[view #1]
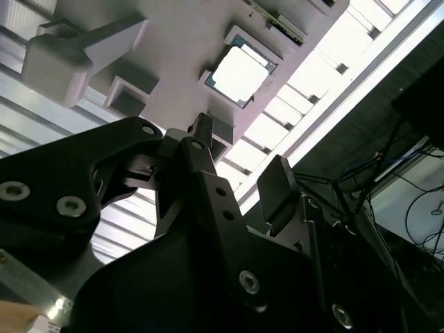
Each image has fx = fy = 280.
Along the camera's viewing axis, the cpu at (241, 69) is 0.257 meters out.
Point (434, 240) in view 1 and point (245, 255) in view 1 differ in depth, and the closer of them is point (245, 255) in view 1.
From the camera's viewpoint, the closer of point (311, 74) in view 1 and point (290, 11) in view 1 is point (290, 11) in view 1.
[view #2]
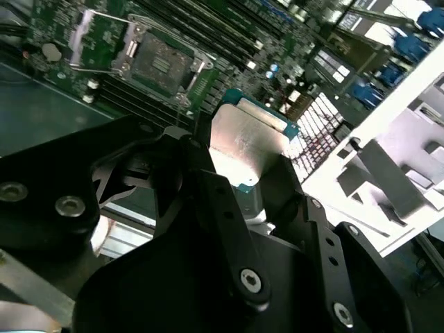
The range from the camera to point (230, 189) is 0.093 meters.
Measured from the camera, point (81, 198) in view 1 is 0.071 meters away.
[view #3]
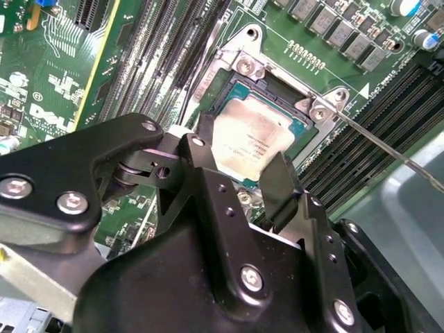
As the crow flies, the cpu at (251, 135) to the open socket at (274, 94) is 0.025 meters.
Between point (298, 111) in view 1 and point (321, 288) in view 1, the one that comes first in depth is point (321, 288) in view 1.
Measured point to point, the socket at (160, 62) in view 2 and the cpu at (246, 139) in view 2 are 0.215 meters apart.
